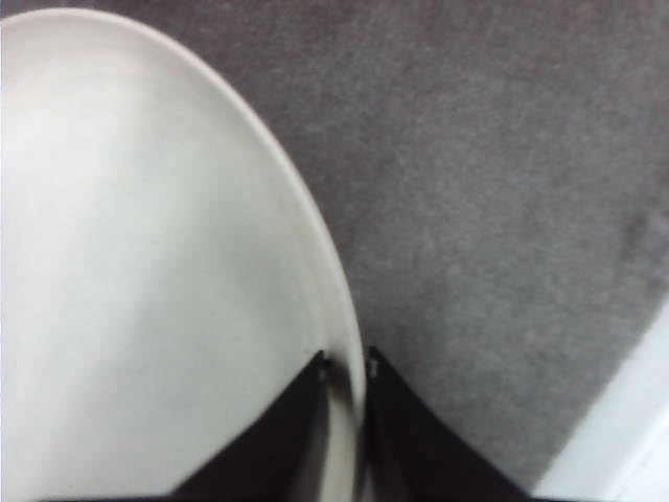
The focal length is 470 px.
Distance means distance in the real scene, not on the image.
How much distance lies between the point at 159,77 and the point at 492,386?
0.14 metres

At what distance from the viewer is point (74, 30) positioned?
0.474 feet

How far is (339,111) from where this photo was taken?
0.15 metres

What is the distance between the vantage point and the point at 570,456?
5.58 inches

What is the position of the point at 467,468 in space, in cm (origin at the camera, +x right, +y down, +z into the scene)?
(1.9, 3.4, 7.4)

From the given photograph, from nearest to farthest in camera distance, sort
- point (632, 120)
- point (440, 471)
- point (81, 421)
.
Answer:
point (440, 471) → point (632, 120) → point (81, 421)

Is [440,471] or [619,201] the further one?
[619,201]

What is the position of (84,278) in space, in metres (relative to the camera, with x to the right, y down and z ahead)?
(-0.089, 0.010, 0.161)

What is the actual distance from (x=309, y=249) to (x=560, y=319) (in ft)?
0.25

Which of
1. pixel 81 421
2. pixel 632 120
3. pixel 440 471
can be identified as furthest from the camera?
pixel 81 421

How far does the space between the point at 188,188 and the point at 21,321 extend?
0.08 m

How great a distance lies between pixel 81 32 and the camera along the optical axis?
14.5cm

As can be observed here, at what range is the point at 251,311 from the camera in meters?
0.14

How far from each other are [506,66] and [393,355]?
0.306ft

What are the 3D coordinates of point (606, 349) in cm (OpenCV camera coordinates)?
(7.4, 2.9, 13.7)

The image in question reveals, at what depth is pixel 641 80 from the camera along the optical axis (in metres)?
0.13

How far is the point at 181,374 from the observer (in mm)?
153

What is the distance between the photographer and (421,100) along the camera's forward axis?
14.5 cm

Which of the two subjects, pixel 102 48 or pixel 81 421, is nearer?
pixel 102 48

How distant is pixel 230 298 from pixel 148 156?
0.170ft

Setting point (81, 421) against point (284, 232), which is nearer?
point (284, 232)

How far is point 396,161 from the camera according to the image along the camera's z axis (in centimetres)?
14.7

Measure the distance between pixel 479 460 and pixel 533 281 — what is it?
0.253ft
